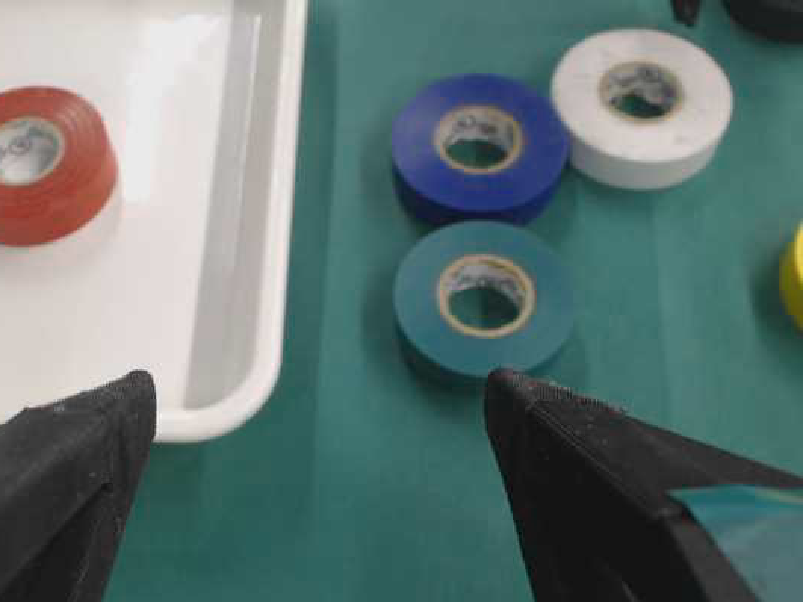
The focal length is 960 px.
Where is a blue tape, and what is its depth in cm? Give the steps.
Position in the image: (437, 189)
Edges: (392, 150), (569, 147)
Apparent size = sqrt((569 - 392)^2 + (150 - 147)^2) = 177 px
Real size: about 7.5 cm
Distance from the camera = focal length * real size / apparent size = 960 * 7.5 / 177 = 40.7 cm
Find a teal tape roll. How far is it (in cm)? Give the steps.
Position in the image: (486, 256)
Edges: (398, 321), (567, 279)
Apparent size = sqrt((567 - 398)^2 + (321 - 279)^2) = 174 px
Real size: about 6.9 cm
Distance from the camera = focal length * real size / apparent size = 960 * 6.9 / 174 = 38.1 cm
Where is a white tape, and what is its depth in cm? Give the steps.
Position in the image: (643, 99)
Edges: (557, 108), (732, 108)
Apparent size = 732 - 557 = 175 px
Real size: about 7.5 cm
Distance from the camera = focal length * real size / apparent size = 960 * 7.5 / 175 = 41.1 cm
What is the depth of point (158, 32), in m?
0.480
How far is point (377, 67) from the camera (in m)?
0.460
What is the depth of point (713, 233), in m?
0.409
